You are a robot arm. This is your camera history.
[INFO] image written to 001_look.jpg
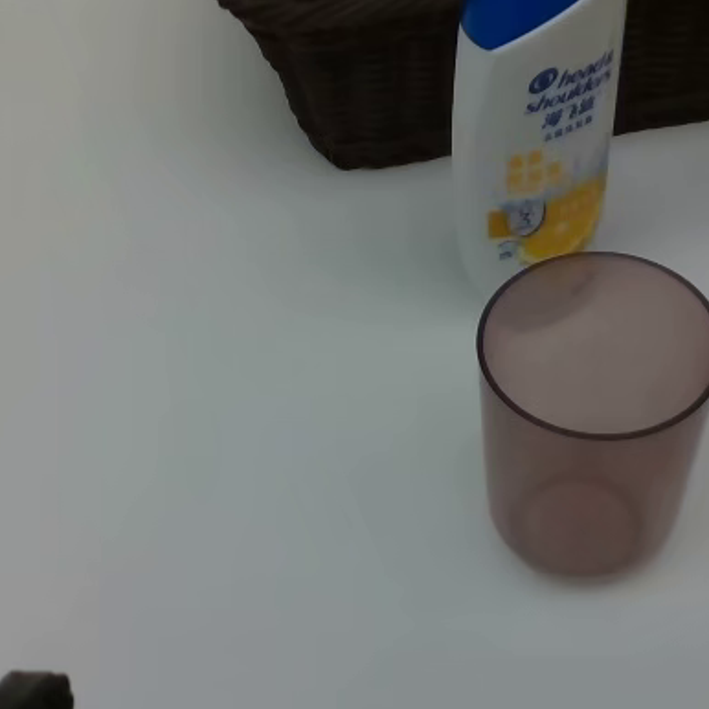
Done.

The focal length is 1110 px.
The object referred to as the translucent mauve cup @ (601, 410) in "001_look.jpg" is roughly 11.0 centimetres long.
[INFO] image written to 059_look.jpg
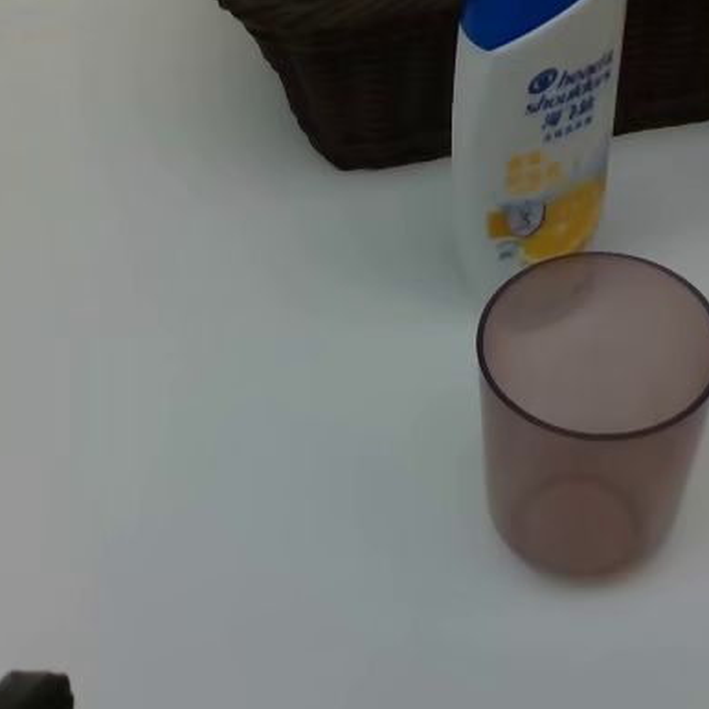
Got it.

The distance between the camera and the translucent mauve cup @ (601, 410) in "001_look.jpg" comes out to 36.7 centimetres.
